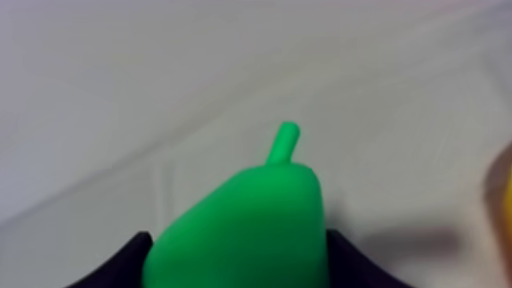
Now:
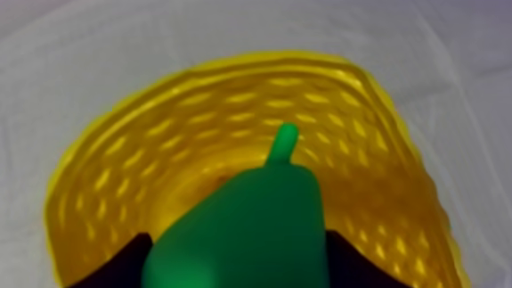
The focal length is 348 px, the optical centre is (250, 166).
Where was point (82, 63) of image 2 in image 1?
[422, 115]
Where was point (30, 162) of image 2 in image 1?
[398, 190]
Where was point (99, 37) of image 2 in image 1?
[428, 94]
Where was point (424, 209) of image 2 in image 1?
out of view
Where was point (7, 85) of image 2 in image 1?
[351, 127]
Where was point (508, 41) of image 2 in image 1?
out of view
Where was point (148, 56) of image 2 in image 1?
[472, 113]
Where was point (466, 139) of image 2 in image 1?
out of view
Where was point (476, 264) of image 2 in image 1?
out of view
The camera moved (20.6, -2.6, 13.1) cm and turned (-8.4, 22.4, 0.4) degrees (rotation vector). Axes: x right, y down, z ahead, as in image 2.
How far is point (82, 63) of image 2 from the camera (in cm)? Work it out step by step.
Match in image 1: (422, 115)
Lens distortion: too large to triangulate
Depth ≈ 28.6 cm
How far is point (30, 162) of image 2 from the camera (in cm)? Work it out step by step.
Match in image 1: (398, 190)
Lens distortion: too large to triangulate
Depth ≈ 25.8 cm
